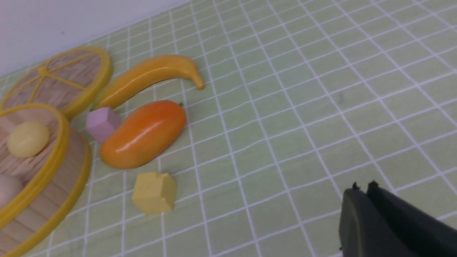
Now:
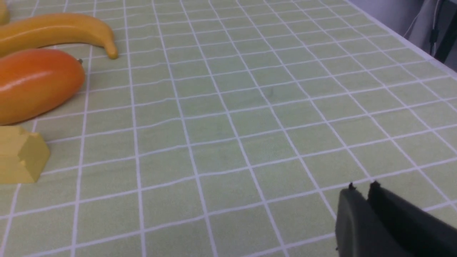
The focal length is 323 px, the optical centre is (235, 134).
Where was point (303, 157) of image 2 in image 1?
[377, 161]
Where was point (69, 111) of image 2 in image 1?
[181, 145]
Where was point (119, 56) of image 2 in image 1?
[205, 86]
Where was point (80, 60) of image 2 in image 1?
[180, 104]
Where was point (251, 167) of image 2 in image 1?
[331, 176]
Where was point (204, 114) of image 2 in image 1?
[284, 131]
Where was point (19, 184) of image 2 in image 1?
[163, 211]
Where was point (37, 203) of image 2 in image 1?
[179, 224]
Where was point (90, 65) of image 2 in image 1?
[185, 98]
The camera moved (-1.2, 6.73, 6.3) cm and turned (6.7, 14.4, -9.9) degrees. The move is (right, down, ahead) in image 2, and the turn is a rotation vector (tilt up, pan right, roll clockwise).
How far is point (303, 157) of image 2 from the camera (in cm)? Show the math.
Match in image 1: (377, 161)
Lens distortion: small
With the camera's turn undone = (377, 161) rotated by (-6.7, -14.4, 9.9) degrees = (281, 212)
Disparity in y = 212 - 157 = 55 px
Pixels from centre = 212 - 134 = 78 px
Depth = (focal length * move down - pixels from centre * move ahead) / disparity = (323 * 6.73 - 78 * 6.3) / 55 = (2173.79 - 491.4) / 55 = 1682.39 / 55 = 30.6 cm
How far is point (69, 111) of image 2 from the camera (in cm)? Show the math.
Match in image 1: (181, 145)
Lens distortion: small
With the camera's turn undone = (181, 145) rotated by (-6.7, -14.4, 9.9) degrees = (87, 168)
Disparity in y = 168 - 111 = 57 px
Pixels from centre = 168 - 134 = 34 px
Depth = (focal length * move down - pixels from centre * move ahead) / disparity = (323 * 6.73 - 34 * 6.3) / 57 = (2173.79 - 214.2) / 57 = 1959.59 / 57 = 34.4 cm
